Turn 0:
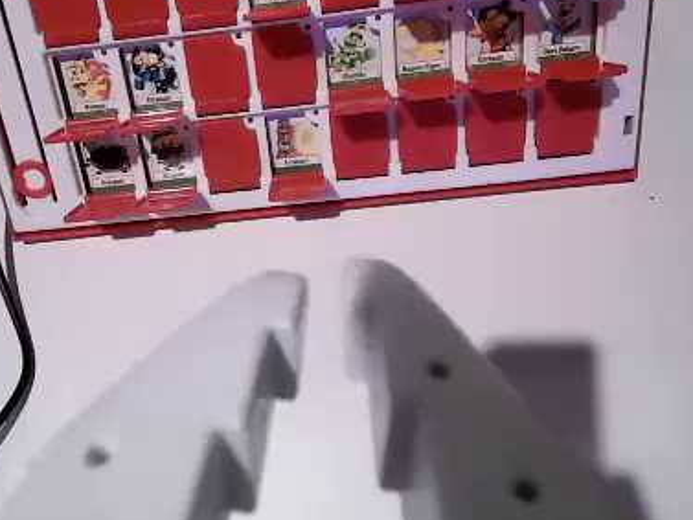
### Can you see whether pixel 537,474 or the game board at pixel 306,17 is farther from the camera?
the game board at pixel 306,17

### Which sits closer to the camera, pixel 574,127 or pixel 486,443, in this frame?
pixel 486,443

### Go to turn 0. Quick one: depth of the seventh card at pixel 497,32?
28.8 cm

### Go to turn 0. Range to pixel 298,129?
29.7 cm

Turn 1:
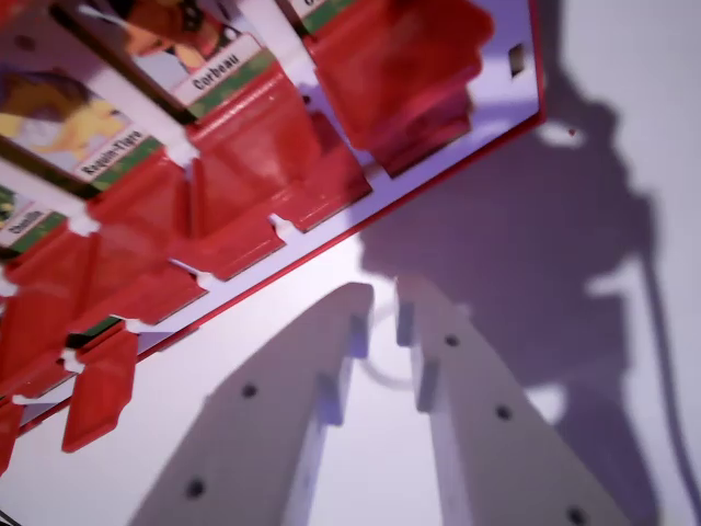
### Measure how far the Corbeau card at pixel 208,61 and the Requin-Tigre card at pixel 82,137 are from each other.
3.2 cm

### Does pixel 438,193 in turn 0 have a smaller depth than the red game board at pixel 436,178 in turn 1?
no

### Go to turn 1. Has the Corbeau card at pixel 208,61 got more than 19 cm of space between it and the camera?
no

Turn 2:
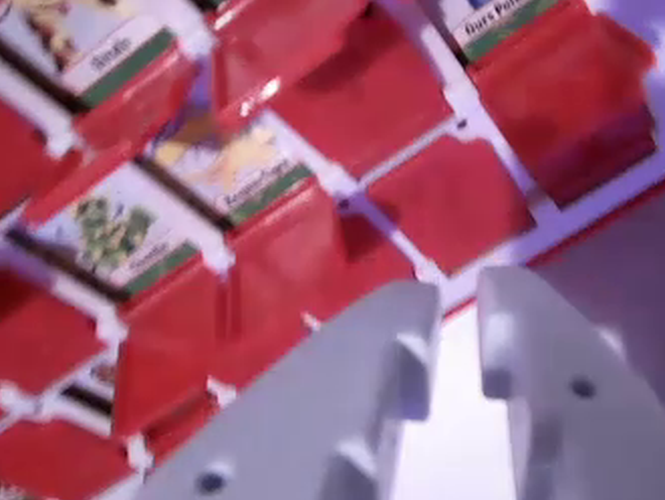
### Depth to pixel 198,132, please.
14.1 cm

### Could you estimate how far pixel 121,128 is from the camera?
10.8 cm

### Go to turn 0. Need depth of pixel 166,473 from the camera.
6.2 cm

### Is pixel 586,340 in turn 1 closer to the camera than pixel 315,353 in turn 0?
yes

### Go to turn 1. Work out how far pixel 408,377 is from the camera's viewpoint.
14.5 cm

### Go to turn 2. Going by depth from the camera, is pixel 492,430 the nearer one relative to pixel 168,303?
no

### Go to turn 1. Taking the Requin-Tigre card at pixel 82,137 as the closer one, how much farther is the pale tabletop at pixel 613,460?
6.1 cm

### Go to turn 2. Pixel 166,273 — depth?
16.5 cm

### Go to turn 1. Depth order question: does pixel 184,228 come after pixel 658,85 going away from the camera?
no

